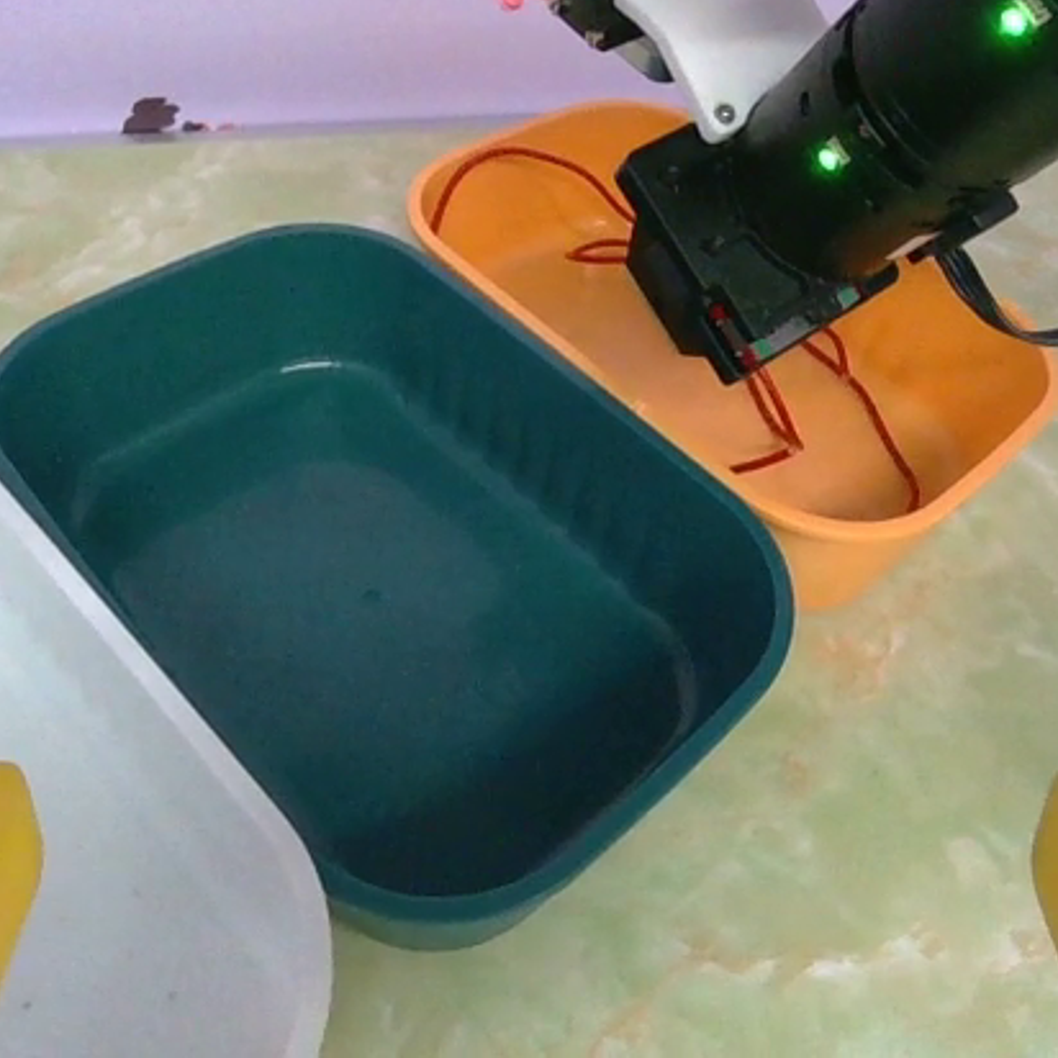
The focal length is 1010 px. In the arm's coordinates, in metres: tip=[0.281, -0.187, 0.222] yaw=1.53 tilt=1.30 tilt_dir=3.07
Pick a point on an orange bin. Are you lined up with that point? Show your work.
Orange bin: pixel (966, 391)
Where the gripper would land if lowered vertically: below the image
Gap right in the image ≈ 0.193 m
Gap up in the image ≈ 0.259 m
Image right, in the arm's axes = (cos(yaw), sin(yaw)) = (cos(1.53), sin(1.53)) = (0.041, 0.999)
Image up, in the arm's axes = (-sin(yaw), cos(yaw)) = (-0.999, 0.041)
Move = gap right * image right + gap up * image up = 0.193 * (0.041, 0.999) + 0.259 * (-0.999, 0.041) = (-0.251, 0.203) m
Target = tip + move = (0.281, -0.187) + (-0.251, 0.203) = (0.030, 0.016) m
Distance to move = sqrt((-0.251)^2 + 0.203^2) = 0.323 m
Lined up (within 0.02 m)? 0.323 >= 0.02, so no
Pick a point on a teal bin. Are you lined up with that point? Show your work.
Teal bin: pixel (448, 594)
Where the gripper would land if lowered vertically: below the image
Gap right in the image ≈ -0.009 m
Gap up in the image ≈ 0.161 m
Image right, in the arm's axes = (cos(yaw), sin(yaw)) = (cos(1.53), sin(1.53)) = (0.041, 0.999)
Image up, in the arm's axes = (-sin(yaw), cos(yaw)) = (-0.999, 0.041)
Move = gap right * image right + gap up * image up = -0.009 * (0.041, 0.999) + 0.161 * (-0.999, 0.041) = (-0.161, -0.002) m
Target = tip + move = (0.281, -0.187) + (-0.161, -0.002) = (0.120, -0.189) m
Distance to move = sqrt((-0.161)^2 + (-0.002)^2) = 0.161 m
Lined up (within 0.02 m)? 0.161 >= 0.02, so no
